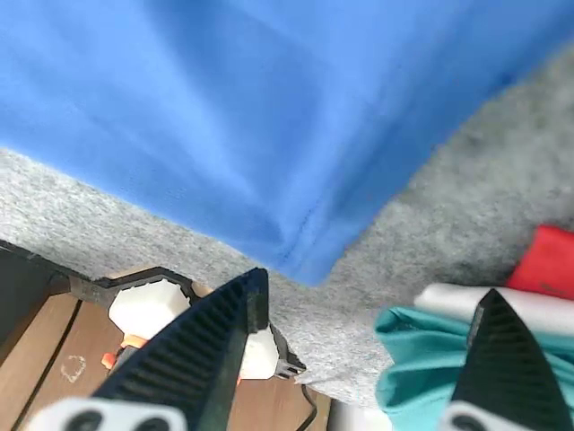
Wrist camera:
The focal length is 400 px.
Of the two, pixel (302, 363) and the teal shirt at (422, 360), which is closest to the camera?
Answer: the teal shirt at (422, 360)
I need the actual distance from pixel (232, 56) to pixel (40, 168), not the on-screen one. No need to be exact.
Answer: 116 mm
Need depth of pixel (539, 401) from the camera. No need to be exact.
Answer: 78 mm
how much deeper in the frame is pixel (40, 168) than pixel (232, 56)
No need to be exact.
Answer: 65 mm
